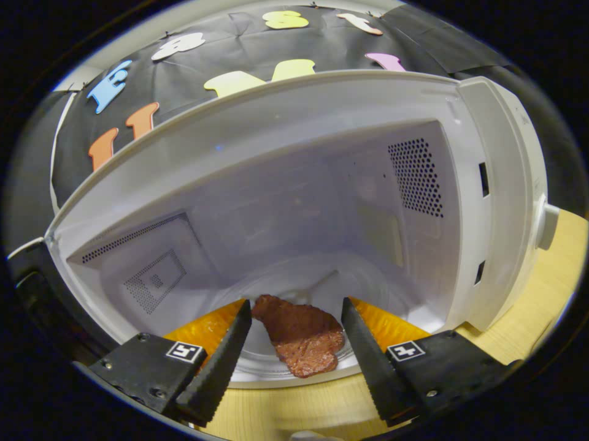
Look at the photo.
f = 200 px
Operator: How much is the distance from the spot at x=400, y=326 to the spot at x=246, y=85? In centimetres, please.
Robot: 64.5 cm.
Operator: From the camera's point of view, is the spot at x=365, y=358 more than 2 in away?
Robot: Yes.
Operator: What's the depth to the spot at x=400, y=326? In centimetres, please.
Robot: 8.7 cm.
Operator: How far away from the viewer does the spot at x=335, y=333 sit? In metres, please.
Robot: 0.155 m.
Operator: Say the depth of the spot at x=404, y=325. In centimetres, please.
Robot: 8.7 cm.
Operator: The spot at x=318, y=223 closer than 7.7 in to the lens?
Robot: No.
